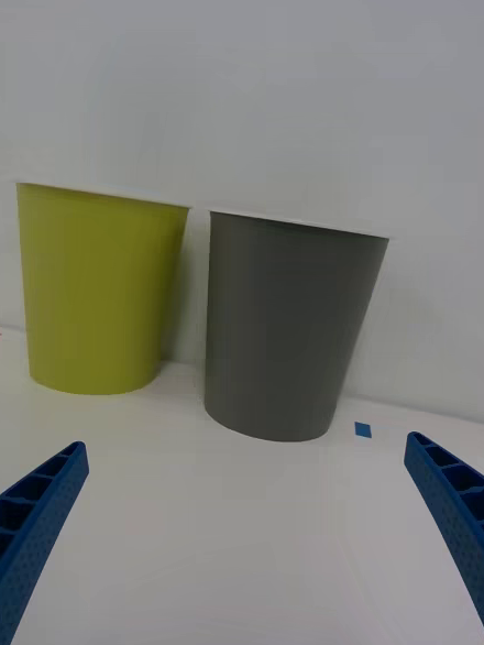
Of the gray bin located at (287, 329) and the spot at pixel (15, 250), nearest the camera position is the gray bin located at (287, 329).
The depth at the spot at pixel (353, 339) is 46.7 cm.
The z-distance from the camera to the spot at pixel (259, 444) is 45.5 cm.
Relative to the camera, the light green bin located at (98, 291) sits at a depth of 46.6 cm.
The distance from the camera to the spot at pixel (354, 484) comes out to 40.4 cm.
